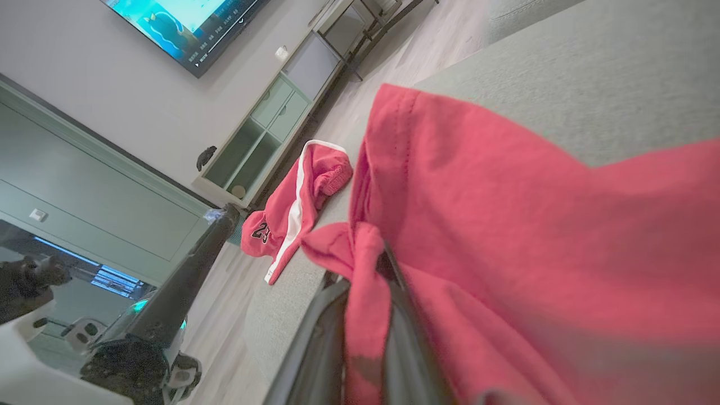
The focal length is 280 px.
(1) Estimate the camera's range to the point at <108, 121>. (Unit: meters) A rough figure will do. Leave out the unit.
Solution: 1.85
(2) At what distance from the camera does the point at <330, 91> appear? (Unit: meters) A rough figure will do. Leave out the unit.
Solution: 2.72
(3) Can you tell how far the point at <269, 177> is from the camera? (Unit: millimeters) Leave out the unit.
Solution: 2090
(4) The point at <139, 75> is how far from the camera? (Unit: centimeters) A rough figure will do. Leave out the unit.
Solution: 188
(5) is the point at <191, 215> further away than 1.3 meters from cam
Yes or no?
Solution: yes
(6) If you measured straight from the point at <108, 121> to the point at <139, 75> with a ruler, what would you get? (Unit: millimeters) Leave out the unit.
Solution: 390
